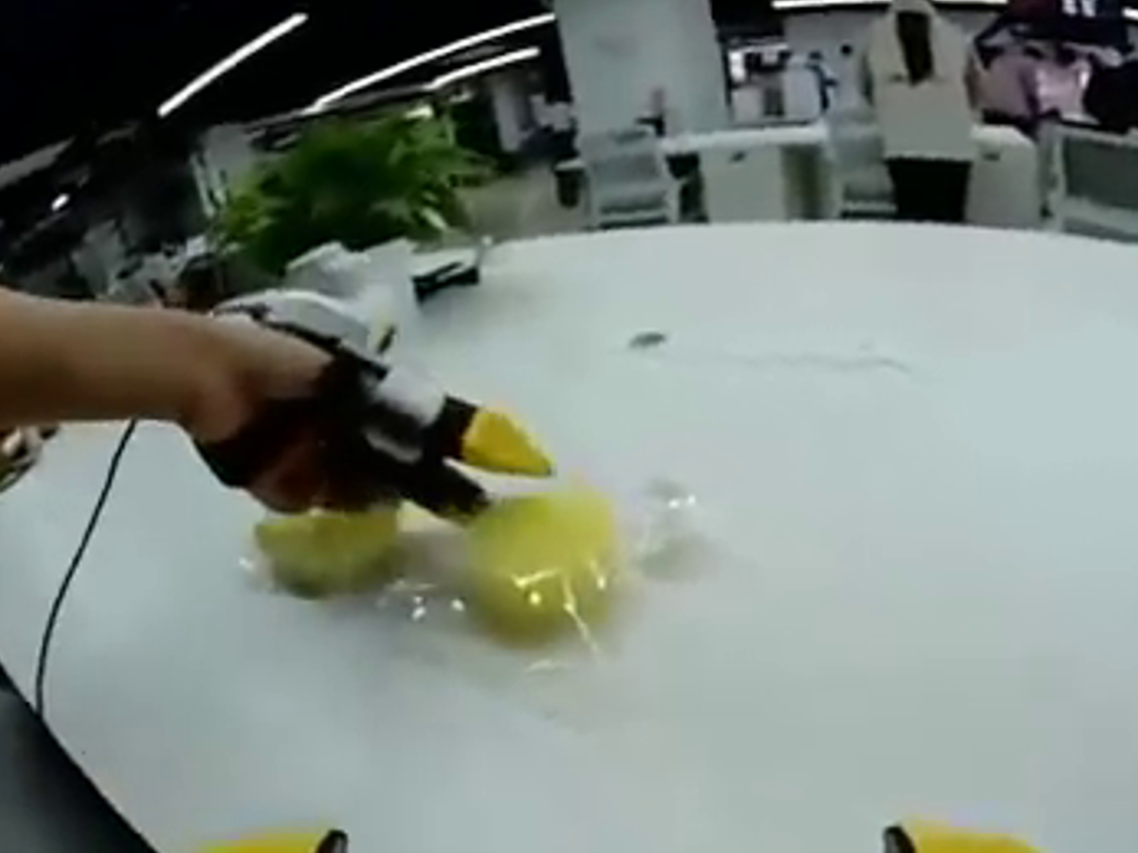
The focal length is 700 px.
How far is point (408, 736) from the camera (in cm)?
30.3
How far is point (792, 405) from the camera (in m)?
0.501
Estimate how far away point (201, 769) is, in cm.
30.1
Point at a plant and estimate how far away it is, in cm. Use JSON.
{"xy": [362, 182], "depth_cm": 75.7}
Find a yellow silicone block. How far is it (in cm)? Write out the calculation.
Position in the image: (546, 552)
Opposite edges: (468, 573), (622, 559)
Span in the image = √((622 - 468)² + (573 - 559)²) = 155 px
Physical span ≈ 7.7 cm
Depth = focal length · physical span / span in the image = 700 · 7.7 / 155 = 34.8 cm
